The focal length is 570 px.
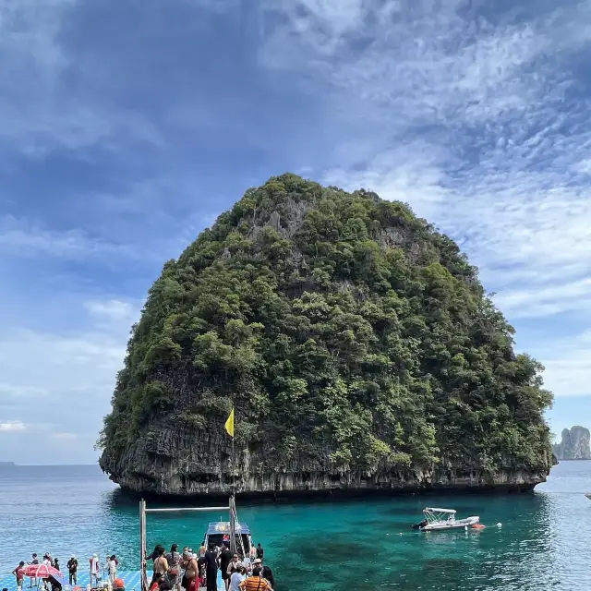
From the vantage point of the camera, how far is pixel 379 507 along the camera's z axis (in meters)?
42.7

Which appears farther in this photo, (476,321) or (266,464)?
(476,321)

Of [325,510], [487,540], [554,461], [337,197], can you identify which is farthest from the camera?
[337,197]

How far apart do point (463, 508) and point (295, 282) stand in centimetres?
2415

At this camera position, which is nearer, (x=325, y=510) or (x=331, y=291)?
(x=325, y=510)

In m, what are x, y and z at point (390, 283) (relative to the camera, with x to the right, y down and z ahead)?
(9.61, -1.17, 57.72)

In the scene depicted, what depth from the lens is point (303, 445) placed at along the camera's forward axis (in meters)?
45.1

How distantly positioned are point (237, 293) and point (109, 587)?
118 feet

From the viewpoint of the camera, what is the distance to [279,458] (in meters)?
44.7

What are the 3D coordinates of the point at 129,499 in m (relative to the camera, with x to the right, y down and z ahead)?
(-15.81, 19.42, 54.25)

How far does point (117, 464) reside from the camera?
5000 centimetres

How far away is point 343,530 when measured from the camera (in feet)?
107

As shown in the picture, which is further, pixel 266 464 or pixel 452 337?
pixel 452 337

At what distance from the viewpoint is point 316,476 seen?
4562 cm

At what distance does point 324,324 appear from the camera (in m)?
49.2

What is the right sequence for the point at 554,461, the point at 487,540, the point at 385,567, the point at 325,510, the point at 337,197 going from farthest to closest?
the point at 337,197, the point at 554,461, the point at 325,510, the point at 487,540, the point at 385,567

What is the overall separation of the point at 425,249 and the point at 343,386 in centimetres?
2427

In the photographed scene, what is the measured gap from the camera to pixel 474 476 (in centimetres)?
4969

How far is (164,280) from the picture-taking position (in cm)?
5559

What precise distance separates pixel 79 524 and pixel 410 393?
28.4 meters

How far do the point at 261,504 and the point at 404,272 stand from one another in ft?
89.6

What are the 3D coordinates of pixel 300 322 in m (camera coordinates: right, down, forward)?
(0.44, 2.34, 48.84)

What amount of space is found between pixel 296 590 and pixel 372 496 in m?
31.5
